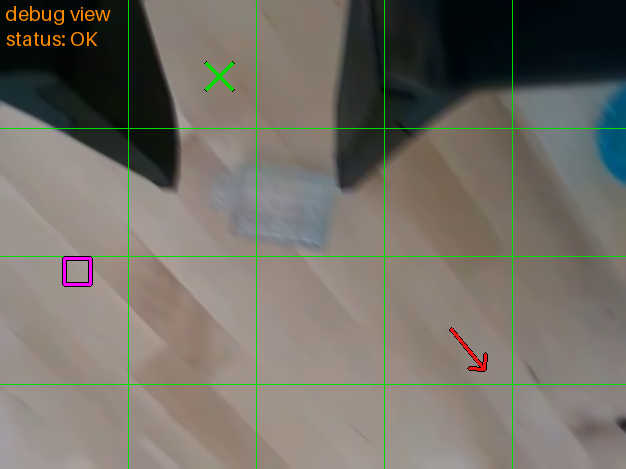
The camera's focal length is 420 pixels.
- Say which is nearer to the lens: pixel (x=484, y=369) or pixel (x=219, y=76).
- pixel (x=219, y=76)
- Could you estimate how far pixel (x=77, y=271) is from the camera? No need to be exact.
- 34 cm
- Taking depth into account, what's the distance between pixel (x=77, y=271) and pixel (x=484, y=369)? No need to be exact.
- 38 cm
